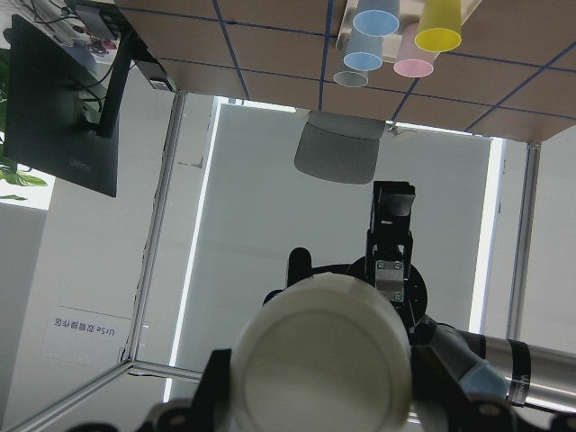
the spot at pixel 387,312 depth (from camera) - 14.1 centimeters
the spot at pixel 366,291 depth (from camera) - 14.9 centimeters
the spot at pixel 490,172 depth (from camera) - 247.4 centimeters
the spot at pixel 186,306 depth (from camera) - 250.9 centimeters
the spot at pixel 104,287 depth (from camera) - 248.9 centimeters
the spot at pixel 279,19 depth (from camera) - 88.8 centimeters
